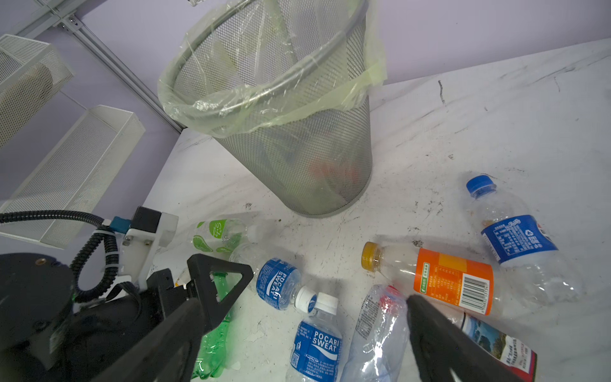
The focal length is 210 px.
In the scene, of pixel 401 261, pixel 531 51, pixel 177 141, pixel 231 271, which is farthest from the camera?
pixel 177 141

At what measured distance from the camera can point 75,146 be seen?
537mm

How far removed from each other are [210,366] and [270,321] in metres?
0.103

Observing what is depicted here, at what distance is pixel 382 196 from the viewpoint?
0.396 meters

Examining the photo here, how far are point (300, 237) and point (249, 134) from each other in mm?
250

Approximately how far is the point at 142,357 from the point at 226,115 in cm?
16.2

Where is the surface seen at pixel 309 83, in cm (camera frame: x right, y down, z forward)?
(0.6, -8.0, 18.3)

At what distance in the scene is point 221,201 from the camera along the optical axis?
546 mm

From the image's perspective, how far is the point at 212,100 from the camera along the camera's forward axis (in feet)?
0.605

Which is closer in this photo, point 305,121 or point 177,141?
point 305,121

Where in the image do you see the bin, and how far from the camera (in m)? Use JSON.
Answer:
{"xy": [281, 138], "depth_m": 0.228}

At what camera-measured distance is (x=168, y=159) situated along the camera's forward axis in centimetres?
74.5

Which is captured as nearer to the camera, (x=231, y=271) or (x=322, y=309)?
(x=231, y=271)

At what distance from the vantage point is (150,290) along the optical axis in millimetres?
202

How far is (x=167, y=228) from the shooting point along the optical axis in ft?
0.838

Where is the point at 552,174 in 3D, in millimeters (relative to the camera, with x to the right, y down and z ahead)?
(371, -15, 317)

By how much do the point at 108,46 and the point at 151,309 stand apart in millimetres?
755

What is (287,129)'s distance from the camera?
0.720 ft
